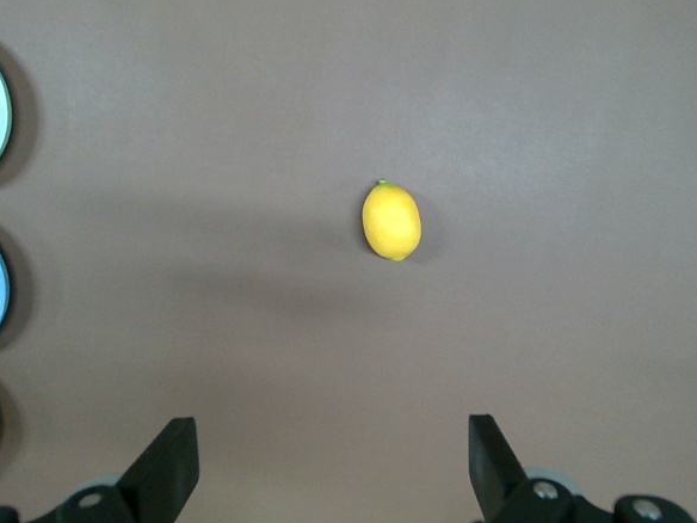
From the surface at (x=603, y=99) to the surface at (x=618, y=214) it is 134 mm.
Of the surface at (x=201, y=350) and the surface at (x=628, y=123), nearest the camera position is the surface at (x=628, y=123).
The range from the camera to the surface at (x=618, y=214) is 530 mm.
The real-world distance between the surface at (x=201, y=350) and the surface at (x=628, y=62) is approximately 618 mm.
